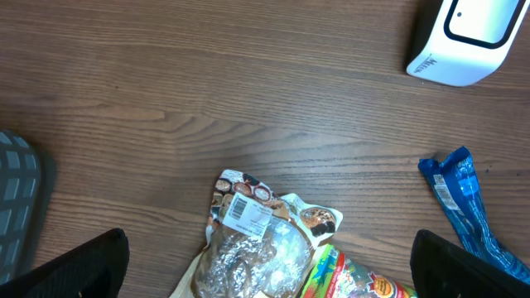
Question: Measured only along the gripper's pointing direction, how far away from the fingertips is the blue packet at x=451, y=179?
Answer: 7.6in

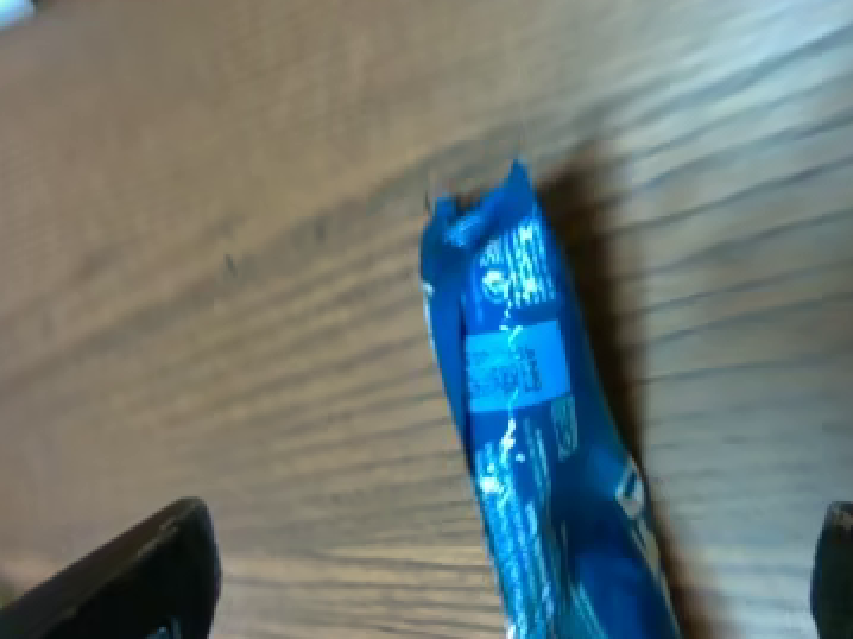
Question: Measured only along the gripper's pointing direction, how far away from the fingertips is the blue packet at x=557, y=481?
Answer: 2.6in

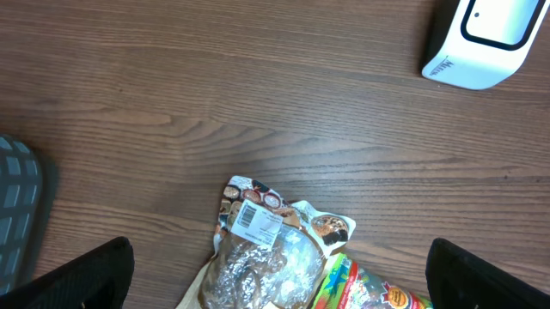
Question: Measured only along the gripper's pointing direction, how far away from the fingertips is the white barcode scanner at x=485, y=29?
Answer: 10.1in

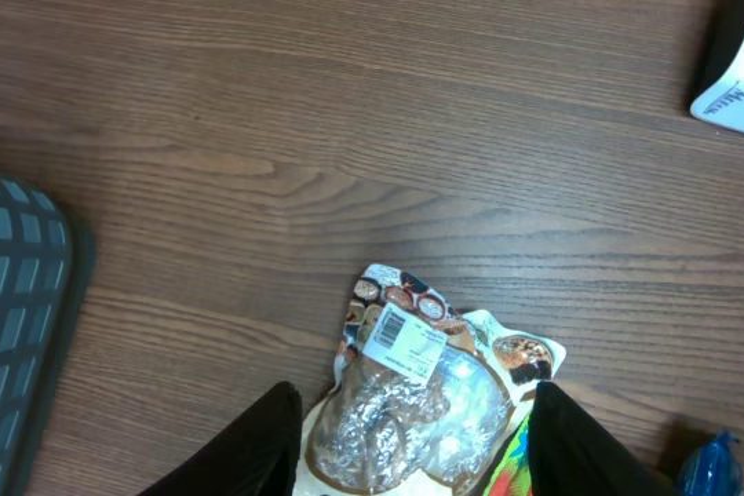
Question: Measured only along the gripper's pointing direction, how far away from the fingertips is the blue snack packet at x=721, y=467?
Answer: 5.0in

